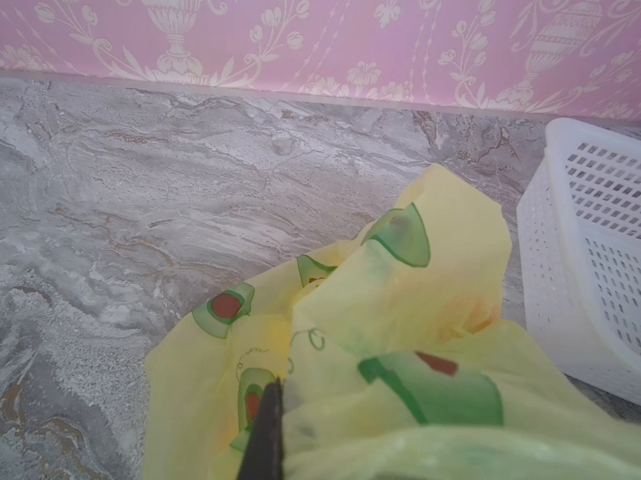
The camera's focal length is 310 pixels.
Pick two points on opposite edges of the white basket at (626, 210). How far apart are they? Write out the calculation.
Real size ≈ 24.9 cm
Opposite edges: (625, 136), (625, 398)
Size in pixels = 398 - 136 = 262 px
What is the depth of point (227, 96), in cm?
45.3
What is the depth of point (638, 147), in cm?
33.7
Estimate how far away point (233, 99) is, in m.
0.452
